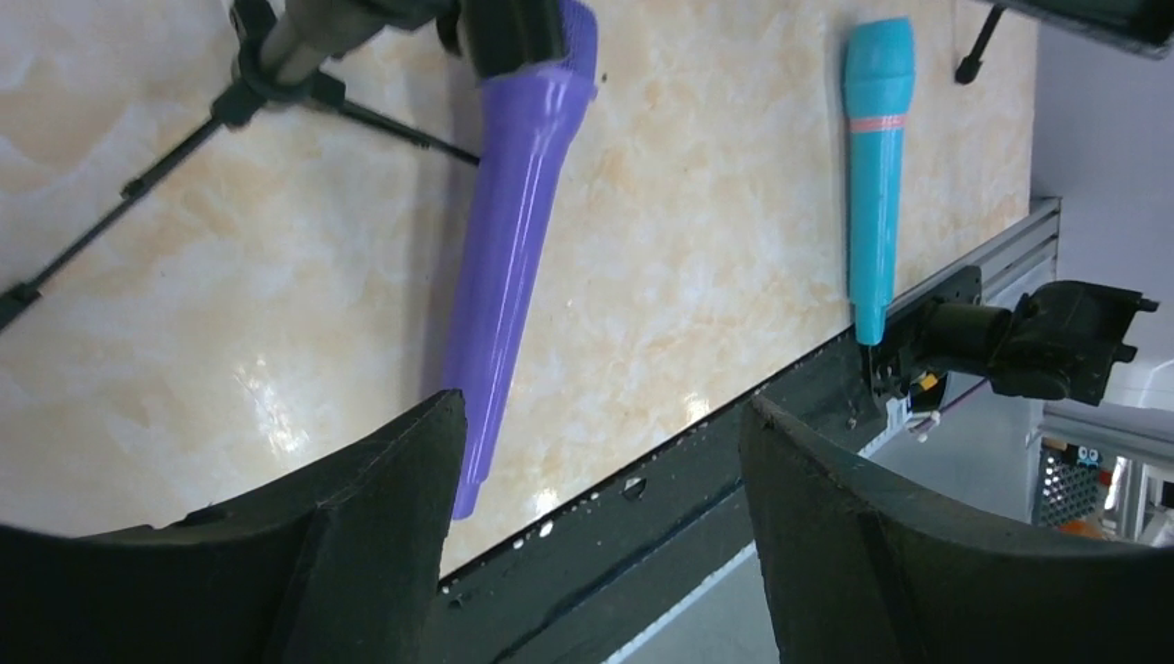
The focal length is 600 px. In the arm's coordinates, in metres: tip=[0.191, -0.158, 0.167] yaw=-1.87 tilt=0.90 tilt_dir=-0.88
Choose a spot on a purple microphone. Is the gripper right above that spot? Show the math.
Purple microphone: pixel (536, 100)
Where the gripper would land: (401, 331)
Gap right in the picture ≈ 0.037 m
Gap up in the picture ≈ 0.096 m
Picture right, in the arm's axes = (cos(yaw), sin(yaw)) = (cos(-1.87), sin(-1.87)) = (-0.295, -0.956)
Picture up, in the arm's axes = (-sin(yaw), cos(yaw)) = (0.956, -0.295)
Move = gap right × picture right + gap up × picture up = 0.037 × (-0.295, -0.956) + 0.096 × (0.956, -0.295) = (0.081, -0.064) m
Goal = tip + move = (0.191, -0.158) + (0.081, -0.064) = (0.272, -0.222) m
Distance to move = √(0.081² + (-0.064)²) = 0.103 m
Lined up (within 0.02 m)? 0.103 ≥ 0.02, so no
